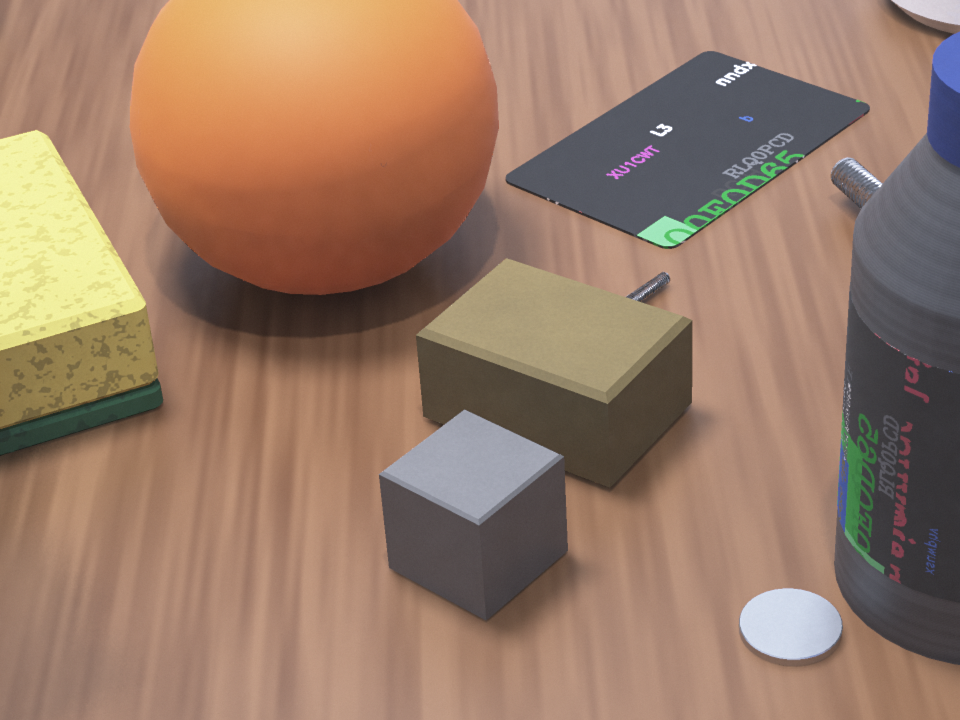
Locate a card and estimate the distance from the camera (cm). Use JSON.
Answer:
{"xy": [687, 148], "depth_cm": 52.7}

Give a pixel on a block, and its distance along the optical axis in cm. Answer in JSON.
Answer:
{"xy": [559, 367], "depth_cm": 41.5}

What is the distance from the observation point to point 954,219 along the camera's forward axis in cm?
33.3

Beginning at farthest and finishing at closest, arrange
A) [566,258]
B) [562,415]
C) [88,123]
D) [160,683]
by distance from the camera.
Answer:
[88,123] > [566,258] > [562,415] > [160,683]

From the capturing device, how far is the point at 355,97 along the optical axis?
435 mm

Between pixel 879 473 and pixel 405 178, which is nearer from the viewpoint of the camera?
pixel 879 473

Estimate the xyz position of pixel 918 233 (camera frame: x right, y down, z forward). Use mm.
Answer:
(71, -21, 338)

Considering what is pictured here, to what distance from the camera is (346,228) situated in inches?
17.49

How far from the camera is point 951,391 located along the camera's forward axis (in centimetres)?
34.2

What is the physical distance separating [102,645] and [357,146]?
11.7cm

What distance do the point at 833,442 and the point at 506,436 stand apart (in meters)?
0.075

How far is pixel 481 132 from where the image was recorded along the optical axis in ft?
1.504

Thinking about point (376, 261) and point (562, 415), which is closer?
point (562, 415)

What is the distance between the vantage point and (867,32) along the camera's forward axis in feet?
1.885

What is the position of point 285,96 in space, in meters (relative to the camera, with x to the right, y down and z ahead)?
(-0.041, -0.055, 0.433)

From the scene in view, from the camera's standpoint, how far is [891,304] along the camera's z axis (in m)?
0.342

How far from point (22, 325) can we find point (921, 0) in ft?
0.886

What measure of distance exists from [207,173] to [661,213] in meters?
0.119

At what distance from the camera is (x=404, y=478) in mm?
388
